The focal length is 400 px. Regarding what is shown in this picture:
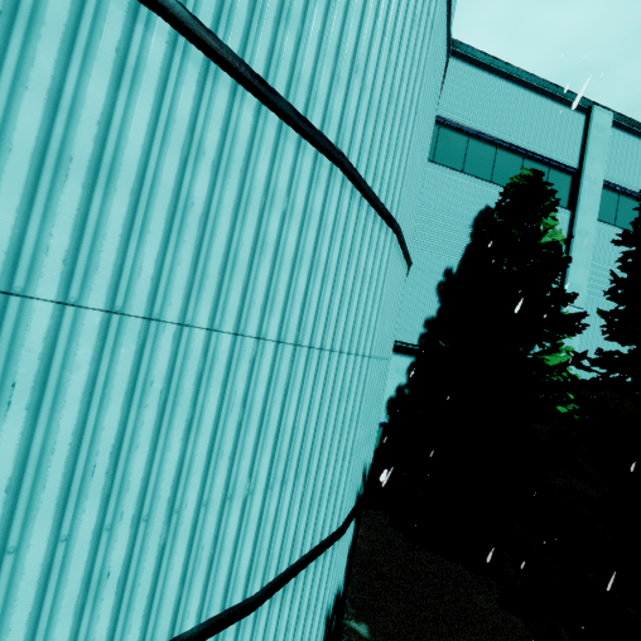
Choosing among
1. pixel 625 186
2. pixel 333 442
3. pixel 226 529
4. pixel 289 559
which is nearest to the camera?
pixel 226 529

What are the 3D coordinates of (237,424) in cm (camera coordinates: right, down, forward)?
(-50, 62, 240)

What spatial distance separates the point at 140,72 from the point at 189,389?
148 cm

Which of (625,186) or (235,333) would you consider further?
(625,186)

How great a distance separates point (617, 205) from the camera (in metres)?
15.8

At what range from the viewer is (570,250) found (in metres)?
14.7

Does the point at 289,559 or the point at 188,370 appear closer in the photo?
the point at 188,370

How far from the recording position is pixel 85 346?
1630 millimetres

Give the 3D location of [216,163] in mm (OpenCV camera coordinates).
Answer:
(-539, -809, 2026)

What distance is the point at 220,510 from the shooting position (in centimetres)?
238

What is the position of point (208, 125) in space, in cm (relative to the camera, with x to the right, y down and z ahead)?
(-56, -97, 196)

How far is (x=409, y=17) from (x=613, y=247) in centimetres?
1568

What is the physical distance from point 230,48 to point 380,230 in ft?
7.03

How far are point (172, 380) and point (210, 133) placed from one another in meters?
1.25

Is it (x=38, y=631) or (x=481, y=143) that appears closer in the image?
(x=38, y=631)

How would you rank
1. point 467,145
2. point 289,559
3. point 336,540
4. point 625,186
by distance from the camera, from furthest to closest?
1. point 625,186
2. point 467,145
3. point 336,540
4. point 289,559

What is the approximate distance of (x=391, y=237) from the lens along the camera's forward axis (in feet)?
13.5

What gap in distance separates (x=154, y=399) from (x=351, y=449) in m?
2.51

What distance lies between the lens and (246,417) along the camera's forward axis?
245cm

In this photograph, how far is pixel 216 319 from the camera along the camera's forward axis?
2.16 meters

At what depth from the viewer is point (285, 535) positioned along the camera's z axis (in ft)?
9.92

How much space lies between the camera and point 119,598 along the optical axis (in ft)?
6.30

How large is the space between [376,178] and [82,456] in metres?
2.99
